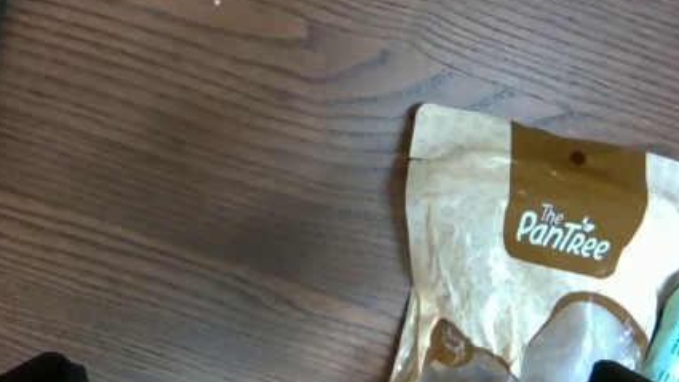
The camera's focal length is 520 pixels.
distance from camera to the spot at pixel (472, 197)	22.3 cm.
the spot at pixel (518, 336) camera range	22.5 cm.
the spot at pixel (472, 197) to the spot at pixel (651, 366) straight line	12.8 cm.
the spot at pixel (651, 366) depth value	25.0 cm.
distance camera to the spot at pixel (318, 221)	25.7 cm.
